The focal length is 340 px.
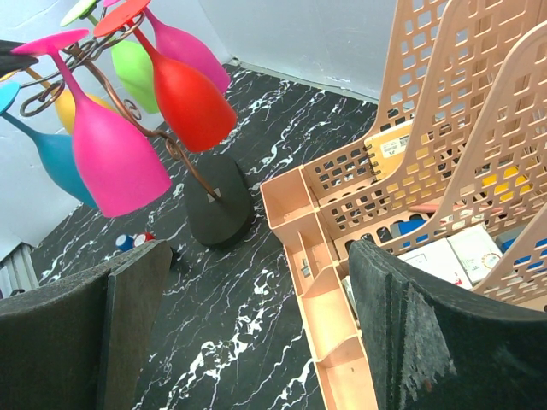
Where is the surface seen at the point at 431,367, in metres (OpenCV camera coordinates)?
(0.036, 0.037, 0.077)

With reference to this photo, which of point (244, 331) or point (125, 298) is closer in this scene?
point (125, 298)

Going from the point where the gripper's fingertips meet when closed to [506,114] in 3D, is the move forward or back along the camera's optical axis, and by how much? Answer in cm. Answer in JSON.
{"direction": "forward", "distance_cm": 10.6}

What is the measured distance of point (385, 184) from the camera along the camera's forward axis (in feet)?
1.357

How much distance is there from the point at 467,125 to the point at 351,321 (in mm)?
258

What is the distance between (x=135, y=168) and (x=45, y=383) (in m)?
0.296

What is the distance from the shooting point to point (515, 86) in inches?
9.63

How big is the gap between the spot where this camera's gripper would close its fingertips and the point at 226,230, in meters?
0.420

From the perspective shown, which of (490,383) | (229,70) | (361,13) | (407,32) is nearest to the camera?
(490,383)

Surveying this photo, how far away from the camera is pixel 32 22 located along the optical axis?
665mm

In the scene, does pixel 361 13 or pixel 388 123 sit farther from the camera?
pixel 361 13

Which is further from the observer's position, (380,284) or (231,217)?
(231,217)

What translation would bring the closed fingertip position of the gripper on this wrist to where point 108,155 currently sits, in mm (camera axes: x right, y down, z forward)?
(-154, -68, 177)

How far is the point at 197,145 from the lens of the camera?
431 millimetres

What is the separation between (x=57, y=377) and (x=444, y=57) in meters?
0.348

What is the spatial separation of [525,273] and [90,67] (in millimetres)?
508

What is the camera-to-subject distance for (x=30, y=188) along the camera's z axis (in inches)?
31.20

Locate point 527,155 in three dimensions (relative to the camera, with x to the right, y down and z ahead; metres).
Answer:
(0.227, -0.048, 0.298)

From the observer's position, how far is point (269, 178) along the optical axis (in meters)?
0.618

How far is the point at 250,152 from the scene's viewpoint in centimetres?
67.9

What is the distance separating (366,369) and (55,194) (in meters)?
0.823

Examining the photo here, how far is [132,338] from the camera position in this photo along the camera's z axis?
4.43 inches

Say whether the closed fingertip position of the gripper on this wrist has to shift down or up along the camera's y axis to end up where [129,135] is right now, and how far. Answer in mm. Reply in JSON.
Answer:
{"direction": "up", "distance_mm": 90}

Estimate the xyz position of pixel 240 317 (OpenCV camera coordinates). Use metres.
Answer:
(-0.049, 0.158, 0.487)

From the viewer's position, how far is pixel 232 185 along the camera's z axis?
61.8 centimetres

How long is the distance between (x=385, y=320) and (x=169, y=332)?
1.600 feet

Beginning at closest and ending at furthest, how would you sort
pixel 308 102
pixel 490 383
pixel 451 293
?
pixel 490 383 < pixel 451 293 < pixel 308 102
